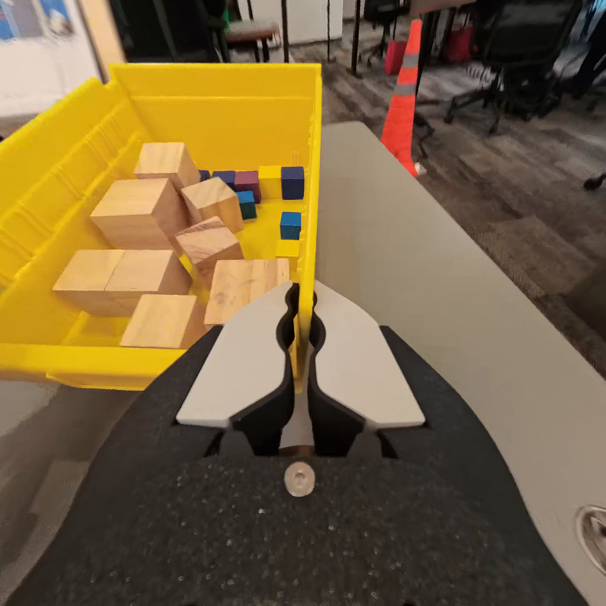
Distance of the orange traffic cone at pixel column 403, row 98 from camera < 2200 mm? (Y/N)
Y
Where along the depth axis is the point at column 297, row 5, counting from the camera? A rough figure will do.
Approx. 4516 mm
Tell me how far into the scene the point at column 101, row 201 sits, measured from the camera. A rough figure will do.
Approx. 212 mm
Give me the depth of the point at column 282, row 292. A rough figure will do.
Approx. 113 mm
